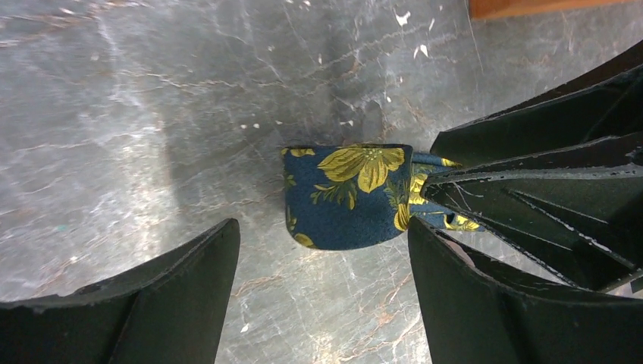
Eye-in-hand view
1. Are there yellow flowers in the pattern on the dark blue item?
Yes, there are yellow flowers.
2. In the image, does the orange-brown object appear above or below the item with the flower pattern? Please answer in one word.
Above
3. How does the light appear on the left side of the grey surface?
Bright, patchy reflections glint off the surface there.
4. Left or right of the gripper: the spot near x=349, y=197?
right
